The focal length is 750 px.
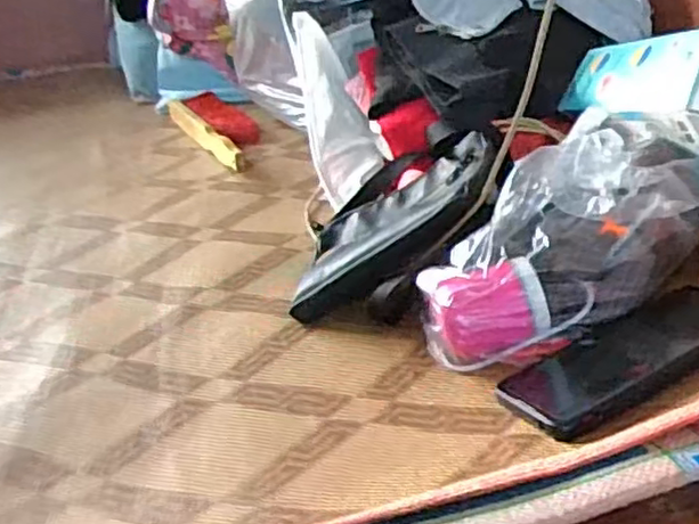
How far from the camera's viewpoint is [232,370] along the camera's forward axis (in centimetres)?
58.8

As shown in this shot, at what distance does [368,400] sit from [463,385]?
6.6 centimetres

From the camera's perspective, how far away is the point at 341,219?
729 millimetres

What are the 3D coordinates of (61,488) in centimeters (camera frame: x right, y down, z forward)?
(-18.3, 14.5, 48.9)

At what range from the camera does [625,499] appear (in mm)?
366

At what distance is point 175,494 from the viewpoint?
1.524ft

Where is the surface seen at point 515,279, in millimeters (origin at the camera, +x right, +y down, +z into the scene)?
(113, 12, 500)

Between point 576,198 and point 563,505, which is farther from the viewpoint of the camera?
point 576,198

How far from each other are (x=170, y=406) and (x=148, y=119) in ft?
2.791

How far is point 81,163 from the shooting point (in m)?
1.146

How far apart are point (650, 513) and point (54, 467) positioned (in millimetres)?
371

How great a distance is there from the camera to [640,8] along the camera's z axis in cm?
70.0

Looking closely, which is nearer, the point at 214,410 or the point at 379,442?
the point at 379,442

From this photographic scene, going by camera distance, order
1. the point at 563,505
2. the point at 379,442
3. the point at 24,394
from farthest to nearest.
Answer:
the point at 24,394, the point at 379,442, the point at 563,505

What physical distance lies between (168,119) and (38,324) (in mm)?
648

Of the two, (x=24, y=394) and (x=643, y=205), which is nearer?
(x=643, y=205)

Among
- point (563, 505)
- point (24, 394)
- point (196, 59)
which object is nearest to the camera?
point (563, 505)

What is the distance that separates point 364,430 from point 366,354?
3.83 inches

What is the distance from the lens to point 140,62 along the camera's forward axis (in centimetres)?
138.7

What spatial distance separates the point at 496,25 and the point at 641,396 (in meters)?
0.441

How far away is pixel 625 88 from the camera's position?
60.1cm

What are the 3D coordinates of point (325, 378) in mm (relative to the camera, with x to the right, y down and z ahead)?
(-17, 87, 554)

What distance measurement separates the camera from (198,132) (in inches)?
43.45
